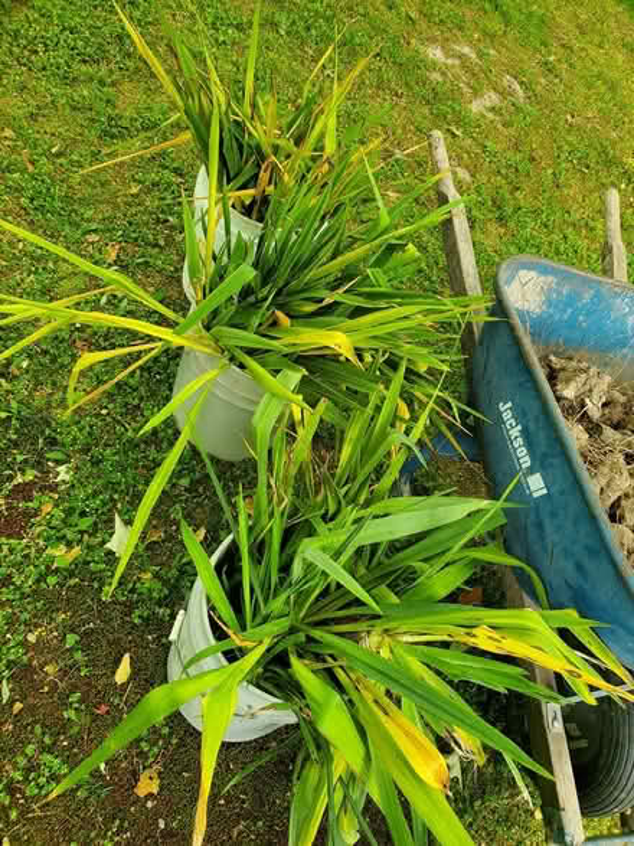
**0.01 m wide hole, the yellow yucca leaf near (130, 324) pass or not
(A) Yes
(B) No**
B

